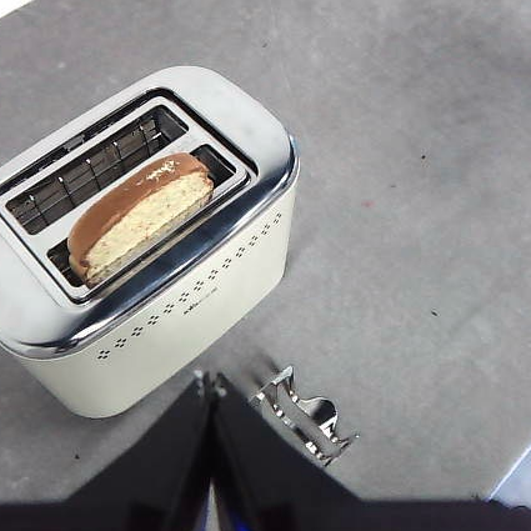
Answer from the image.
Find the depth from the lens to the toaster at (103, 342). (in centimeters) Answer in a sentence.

The toaster at (103, 342) has a depth from the camera of 37 centimeters.

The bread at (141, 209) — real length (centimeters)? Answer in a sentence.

In real life, the bread at (141, 209) is about 10 centimeters long.

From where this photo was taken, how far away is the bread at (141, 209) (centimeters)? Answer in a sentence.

The range from the camera to the bread at (141, 209) is 34 centimeters.

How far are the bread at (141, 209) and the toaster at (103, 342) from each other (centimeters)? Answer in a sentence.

The distance from the bread at (141, 209) to the toaster at (103, 342) is 9 centimeters.

